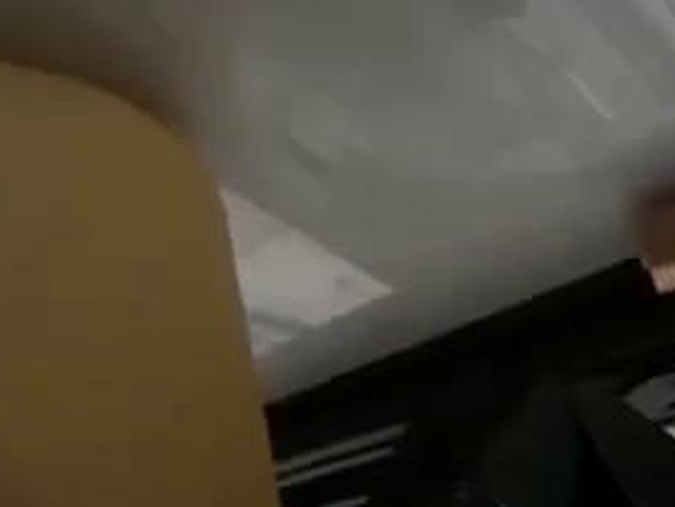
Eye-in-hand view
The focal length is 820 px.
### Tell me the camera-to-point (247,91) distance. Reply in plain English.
91 mm, roughly.

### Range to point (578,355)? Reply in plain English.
Around 150 mm.

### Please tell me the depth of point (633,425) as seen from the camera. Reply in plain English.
Depth: 84 mm.

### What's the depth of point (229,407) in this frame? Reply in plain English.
Around 78 mm.

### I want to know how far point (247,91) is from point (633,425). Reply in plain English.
I get 55 mm.

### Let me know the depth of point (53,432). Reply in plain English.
Close to 67 mm.

